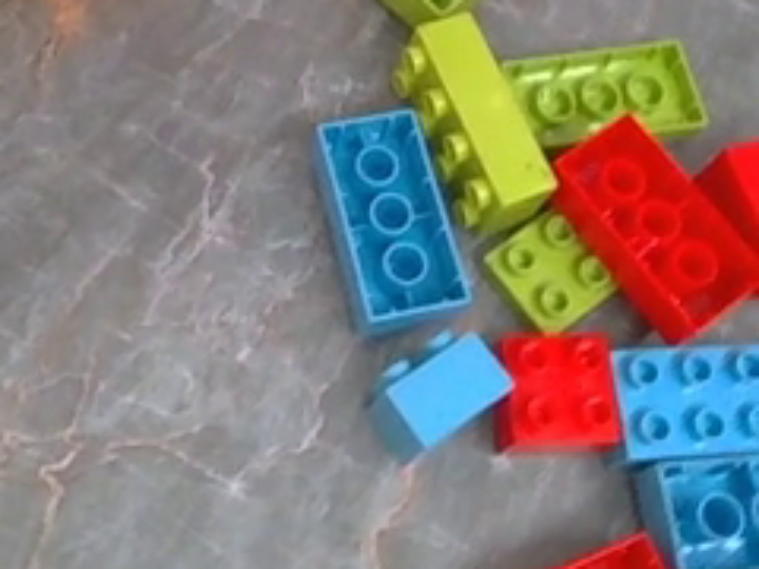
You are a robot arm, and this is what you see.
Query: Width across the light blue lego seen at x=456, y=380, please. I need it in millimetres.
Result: 23
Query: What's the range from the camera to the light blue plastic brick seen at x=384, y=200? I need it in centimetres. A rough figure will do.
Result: 38
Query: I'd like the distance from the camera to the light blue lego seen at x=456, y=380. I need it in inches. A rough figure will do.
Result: 14
